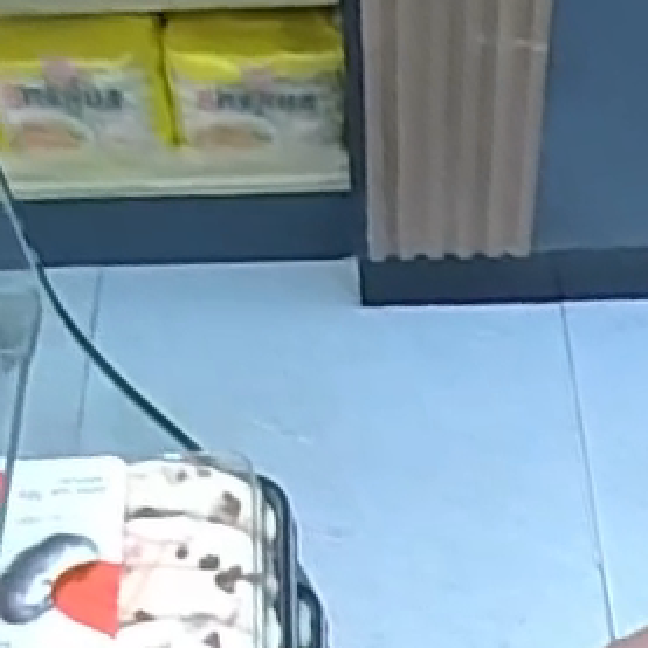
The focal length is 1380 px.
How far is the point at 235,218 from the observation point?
68.94 inches

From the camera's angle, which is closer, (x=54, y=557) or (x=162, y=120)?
(x=54, y=557)

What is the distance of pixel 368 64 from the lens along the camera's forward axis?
63.57 inches

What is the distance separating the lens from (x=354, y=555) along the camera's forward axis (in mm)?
1465

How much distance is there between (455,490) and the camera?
1.530 meters

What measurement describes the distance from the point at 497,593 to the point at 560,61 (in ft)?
1.915

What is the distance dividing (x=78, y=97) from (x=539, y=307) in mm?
606

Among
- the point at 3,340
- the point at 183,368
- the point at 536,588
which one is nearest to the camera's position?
the point at 3,340

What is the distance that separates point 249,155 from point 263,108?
6.5 cm

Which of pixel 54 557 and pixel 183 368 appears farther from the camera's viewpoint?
pixel 183 368

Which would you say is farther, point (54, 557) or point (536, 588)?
point (536, 588)

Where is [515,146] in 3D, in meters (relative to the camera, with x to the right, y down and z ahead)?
(0.217, -0.200, 1.584)

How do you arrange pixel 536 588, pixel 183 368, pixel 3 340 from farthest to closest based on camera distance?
pixel 183 368
pixel 536 588
pixel 3 340

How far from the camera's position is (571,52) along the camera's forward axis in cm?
153.5

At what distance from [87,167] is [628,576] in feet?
2.630

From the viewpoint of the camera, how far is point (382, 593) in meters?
1.449

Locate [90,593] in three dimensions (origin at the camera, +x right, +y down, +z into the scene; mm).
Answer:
(-94, 108, 552)

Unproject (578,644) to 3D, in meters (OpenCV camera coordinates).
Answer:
(0.273, 0.343, 1.450)

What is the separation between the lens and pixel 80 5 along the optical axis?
1586 millimetres

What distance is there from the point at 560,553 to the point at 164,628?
101.9 cm

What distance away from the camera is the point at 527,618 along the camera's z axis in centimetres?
145.9

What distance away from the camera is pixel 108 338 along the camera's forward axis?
1.714 metres

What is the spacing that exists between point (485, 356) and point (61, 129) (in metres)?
0.570
